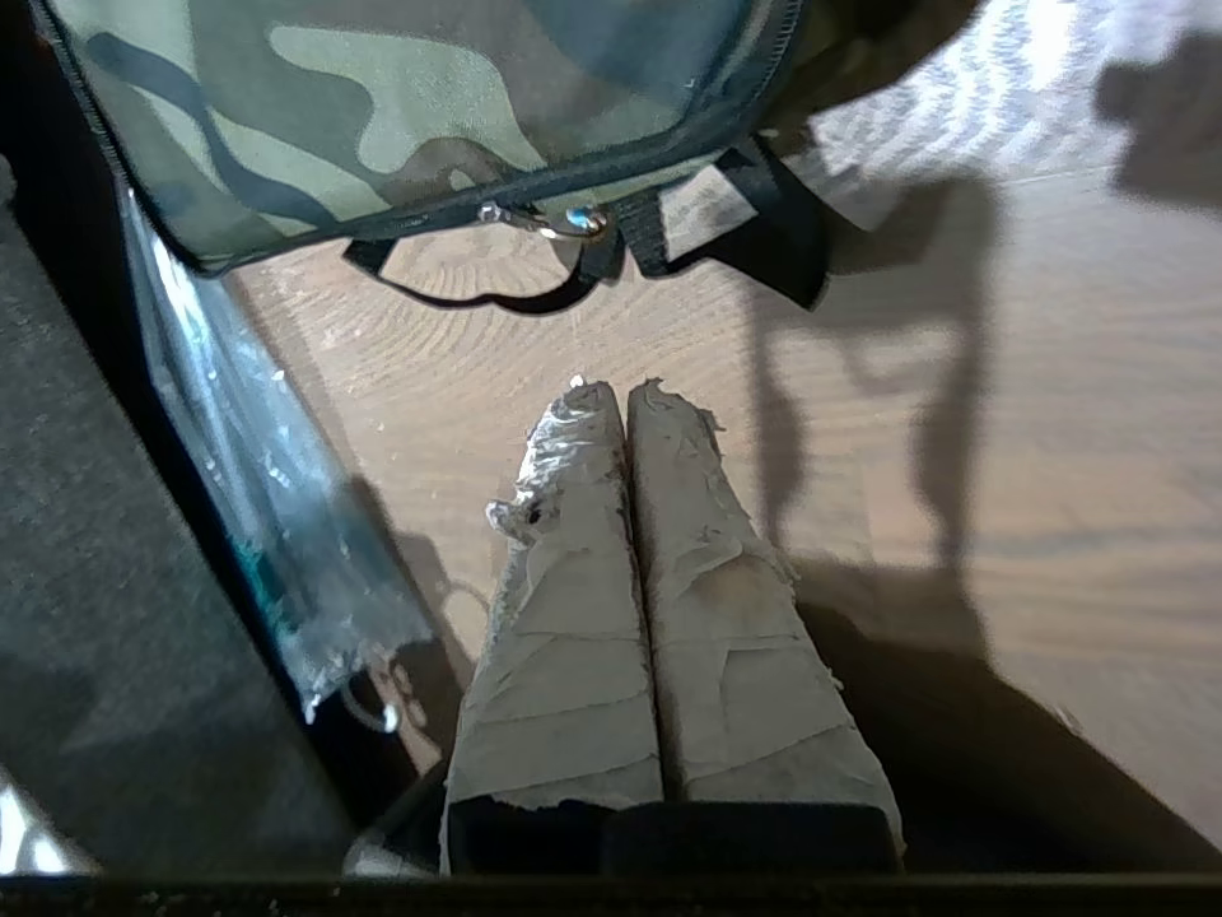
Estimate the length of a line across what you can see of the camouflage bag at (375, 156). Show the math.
Actual size ≈ 29.9 cm
Opposite edges: (113, 156), (772, 156)
Apparent size = 772 − 113 = 659 px
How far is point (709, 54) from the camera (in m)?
0.225
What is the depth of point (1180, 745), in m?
0.425
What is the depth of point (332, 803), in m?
0.856
